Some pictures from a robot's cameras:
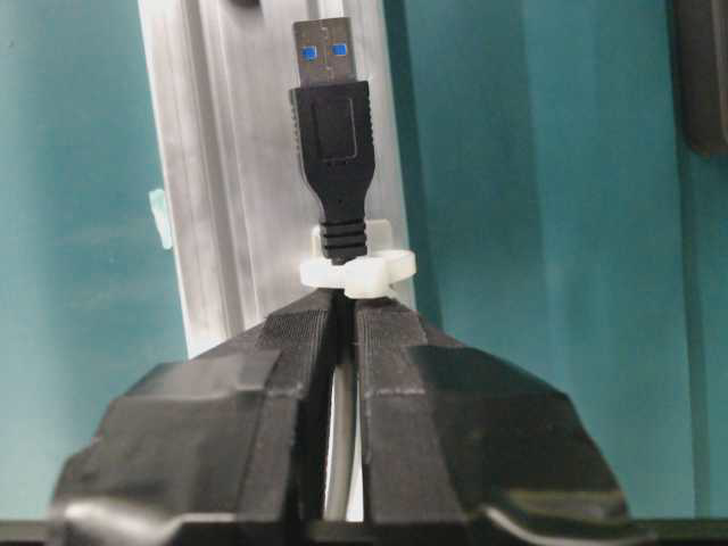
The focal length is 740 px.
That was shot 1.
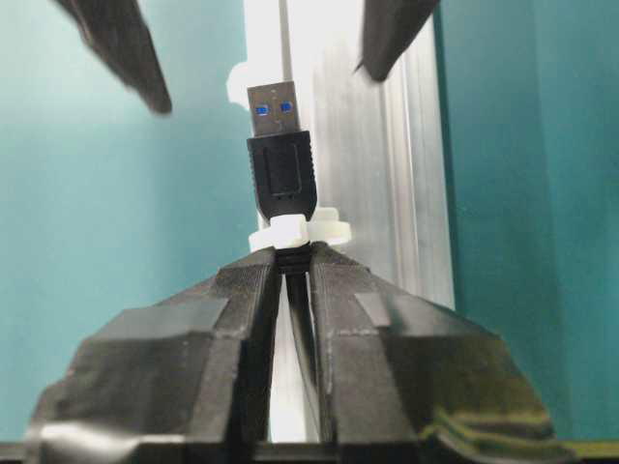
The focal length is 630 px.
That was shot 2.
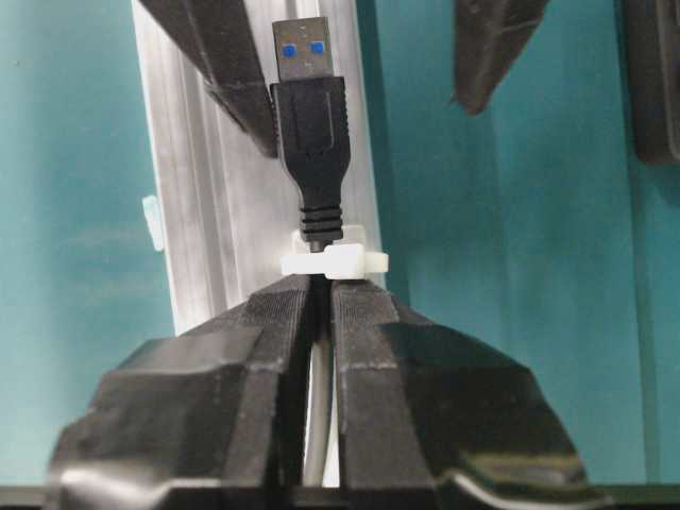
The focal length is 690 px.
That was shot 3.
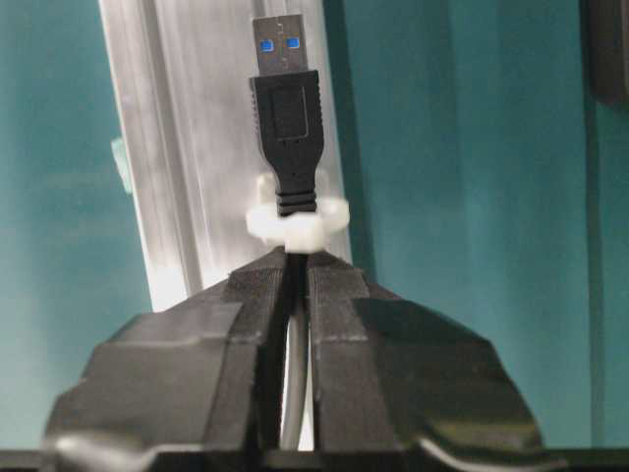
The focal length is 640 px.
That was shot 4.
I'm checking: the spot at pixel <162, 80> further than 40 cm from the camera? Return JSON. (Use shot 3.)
{"answer": false}
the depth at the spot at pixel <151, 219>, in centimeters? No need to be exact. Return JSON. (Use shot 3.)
{"answer_cm": 21}
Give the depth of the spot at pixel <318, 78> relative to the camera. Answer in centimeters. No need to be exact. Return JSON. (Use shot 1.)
{"answer_cm": 15}
